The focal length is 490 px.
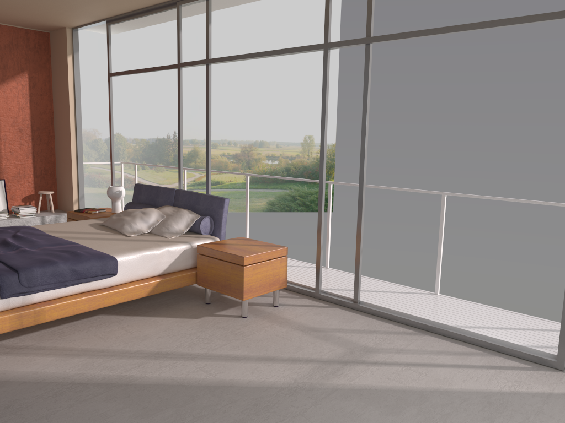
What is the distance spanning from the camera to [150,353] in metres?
3.52

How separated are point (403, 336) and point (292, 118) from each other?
21.9 metres

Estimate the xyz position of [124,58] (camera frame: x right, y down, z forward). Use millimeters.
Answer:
(-7551, -7366, 23456)

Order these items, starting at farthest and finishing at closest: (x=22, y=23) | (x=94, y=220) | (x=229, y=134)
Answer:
(x=229, y=134) > (x=22, y=23) > (x=94, y=220)

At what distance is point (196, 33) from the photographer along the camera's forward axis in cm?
2378

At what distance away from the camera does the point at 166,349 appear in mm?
3595

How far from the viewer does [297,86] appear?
24.9 meters

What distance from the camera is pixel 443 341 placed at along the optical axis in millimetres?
3852

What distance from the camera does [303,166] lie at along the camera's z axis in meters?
25.6

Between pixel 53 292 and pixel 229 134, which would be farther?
pixel 229 134

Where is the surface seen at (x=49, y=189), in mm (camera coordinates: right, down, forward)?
(-3874, -372, 8150)

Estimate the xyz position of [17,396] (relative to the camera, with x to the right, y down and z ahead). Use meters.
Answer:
(-1.57, 1.10, 2.91)

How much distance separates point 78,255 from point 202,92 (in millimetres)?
21421

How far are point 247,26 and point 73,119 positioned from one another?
1813cm

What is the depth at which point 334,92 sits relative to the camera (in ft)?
82.7

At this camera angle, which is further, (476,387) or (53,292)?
(53,292)

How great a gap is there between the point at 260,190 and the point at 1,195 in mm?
18142

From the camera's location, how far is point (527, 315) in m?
4.25

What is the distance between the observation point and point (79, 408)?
9.18ft

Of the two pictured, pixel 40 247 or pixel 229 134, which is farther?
pixel 229 134

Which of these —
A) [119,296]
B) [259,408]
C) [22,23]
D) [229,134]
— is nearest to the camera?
[259,408]

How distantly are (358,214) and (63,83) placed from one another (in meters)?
5.68

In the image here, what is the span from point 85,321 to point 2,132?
4.83 metres
